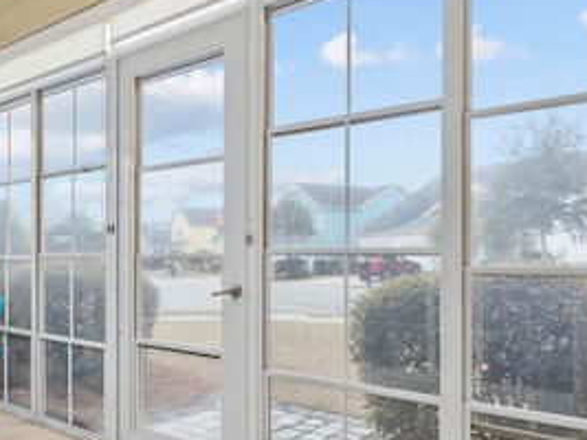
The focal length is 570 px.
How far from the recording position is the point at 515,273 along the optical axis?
2071 millimetres

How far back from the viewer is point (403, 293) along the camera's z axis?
225 centimetres

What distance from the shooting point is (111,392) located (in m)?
2.96

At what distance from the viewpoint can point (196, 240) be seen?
109 inches

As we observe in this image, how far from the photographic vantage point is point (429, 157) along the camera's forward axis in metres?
2.24

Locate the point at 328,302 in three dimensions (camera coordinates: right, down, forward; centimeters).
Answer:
(12, 34, 238)

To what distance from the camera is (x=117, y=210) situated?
9.79ft

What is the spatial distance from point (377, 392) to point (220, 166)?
120 centimetres

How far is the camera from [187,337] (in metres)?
2.75

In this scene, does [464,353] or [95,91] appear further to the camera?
[95,91]

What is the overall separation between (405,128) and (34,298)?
97.1 inches

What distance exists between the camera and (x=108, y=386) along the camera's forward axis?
2.98m

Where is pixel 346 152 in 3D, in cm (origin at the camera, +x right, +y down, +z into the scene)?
(17, -25, 240)

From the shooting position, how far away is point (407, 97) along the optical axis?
2296 millimetres

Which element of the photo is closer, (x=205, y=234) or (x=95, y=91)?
(x=205, y=234)

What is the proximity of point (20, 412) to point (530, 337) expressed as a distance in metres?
2.98

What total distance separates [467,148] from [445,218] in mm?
246

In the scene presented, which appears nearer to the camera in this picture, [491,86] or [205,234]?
[491,86]

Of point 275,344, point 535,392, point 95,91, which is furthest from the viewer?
point 95,91

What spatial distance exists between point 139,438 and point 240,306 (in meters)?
0.99

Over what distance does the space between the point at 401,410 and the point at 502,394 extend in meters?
0.34

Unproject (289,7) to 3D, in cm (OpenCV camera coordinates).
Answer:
(-5, -90, 260)

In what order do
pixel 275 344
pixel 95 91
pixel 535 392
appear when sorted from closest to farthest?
pixel 535 392, pixel 275 344, pixel 95 91
